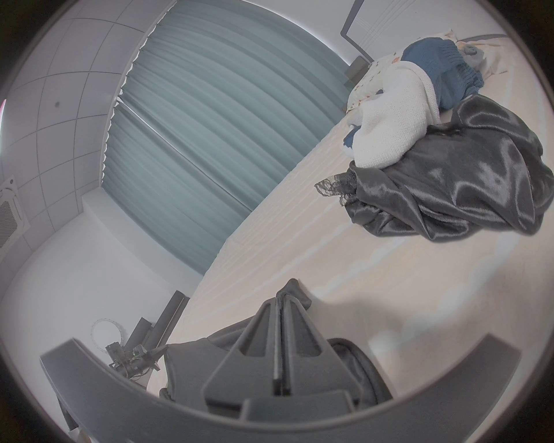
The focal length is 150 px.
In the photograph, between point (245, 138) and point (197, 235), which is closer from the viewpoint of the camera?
point (245, 138)

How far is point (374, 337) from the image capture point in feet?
0.28

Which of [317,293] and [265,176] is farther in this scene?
[265,176]

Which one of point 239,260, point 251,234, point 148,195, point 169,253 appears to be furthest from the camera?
point 169,253

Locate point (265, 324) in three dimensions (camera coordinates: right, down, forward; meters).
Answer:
(-0.005, 0.050, 0.065)

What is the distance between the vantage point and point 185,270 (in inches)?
85.22

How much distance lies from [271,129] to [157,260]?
241.4 cm

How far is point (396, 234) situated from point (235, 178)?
1.51 metres

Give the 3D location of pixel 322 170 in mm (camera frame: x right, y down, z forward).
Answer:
(151, -169, 463)

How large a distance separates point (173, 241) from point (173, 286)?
0.70 m

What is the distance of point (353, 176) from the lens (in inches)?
6.43

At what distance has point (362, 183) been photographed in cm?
14.4

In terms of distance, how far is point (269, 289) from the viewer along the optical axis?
0.847 feet

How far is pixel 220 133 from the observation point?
1249 millimetres

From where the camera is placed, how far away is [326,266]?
0.610 feet

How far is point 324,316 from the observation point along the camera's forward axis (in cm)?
13.5

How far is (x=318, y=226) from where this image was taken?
26.8 centimetres

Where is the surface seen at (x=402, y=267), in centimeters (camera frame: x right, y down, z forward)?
(10.9, 4.0, 10.3)

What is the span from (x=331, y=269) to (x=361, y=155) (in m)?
0.14

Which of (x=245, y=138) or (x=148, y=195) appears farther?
(x=148, y=195)

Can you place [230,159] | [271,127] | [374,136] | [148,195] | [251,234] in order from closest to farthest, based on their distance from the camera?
[374,136] < [251,234] < [271,127] < [230,159] < [148,195]

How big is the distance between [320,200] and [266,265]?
0.635ft

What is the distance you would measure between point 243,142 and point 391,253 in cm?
145.6
